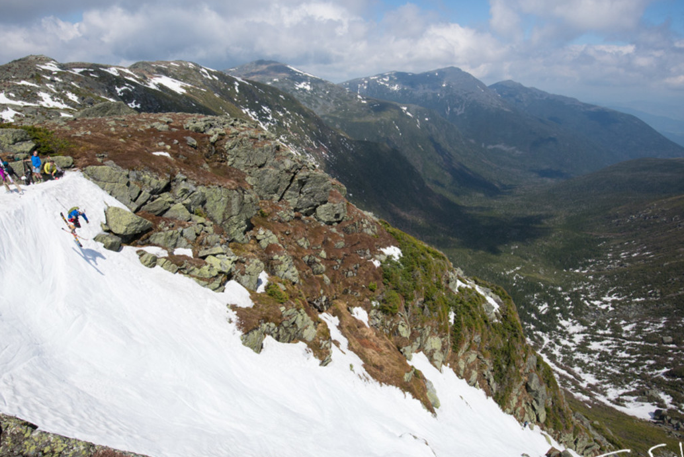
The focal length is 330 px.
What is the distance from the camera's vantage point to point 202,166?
1678 inches

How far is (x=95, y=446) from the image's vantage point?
37.3ft

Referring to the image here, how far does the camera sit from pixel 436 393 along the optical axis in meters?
45.6

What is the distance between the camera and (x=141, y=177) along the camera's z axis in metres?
32.9

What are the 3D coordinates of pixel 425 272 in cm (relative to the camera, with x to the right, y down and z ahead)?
(1424, 761, 5756)

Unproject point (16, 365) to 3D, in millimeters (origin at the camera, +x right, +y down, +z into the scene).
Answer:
(-14629, 6144, 14092)

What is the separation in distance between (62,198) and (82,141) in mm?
13219

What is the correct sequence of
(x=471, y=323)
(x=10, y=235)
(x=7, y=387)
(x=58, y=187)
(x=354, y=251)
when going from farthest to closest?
(x=471, y=323)
(x=354, y=251)
(x=58, y=187)
(x=10, y=235)
(x=7, y=387)

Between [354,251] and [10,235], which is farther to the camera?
[354,251]

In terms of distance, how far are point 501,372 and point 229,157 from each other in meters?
60.9

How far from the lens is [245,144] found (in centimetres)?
4838

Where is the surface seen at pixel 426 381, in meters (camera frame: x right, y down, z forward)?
(11.22, 20.56, 44.45)

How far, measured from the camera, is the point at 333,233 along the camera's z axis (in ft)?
167

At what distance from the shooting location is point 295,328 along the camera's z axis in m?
32.1

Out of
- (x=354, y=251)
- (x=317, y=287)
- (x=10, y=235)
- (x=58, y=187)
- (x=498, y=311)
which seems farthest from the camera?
(x=498, y=311)

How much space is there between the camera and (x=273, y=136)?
5528 centimetres

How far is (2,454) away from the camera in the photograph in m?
9.52

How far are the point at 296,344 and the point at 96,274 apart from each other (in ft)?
58.2

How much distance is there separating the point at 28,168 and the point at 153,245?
35.2ft

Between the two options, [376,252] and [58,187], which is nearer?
[58,187]

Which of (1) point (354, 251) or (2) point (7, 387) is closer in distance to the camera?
(2) point (7, 387)

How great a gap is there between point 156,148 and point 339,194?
1129 inches

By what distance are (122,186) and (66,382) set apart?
20247 millimetres
